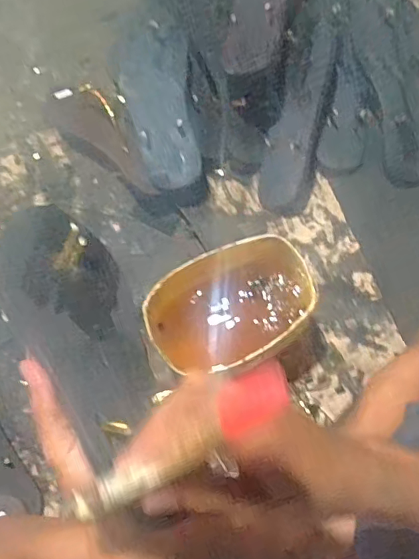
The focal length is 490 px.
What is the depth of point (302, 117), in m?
0.635
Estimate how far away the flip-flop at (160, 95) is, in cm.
65.0
